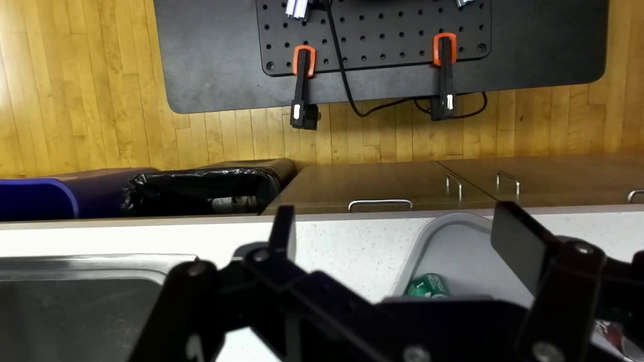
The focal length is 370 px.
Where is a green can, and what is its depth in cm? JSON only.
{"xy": [427, 285], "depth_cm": 48.8}
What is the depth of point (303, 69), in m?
0.485
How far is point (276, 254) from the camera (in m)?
0.119
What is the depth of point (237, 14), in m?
0.498
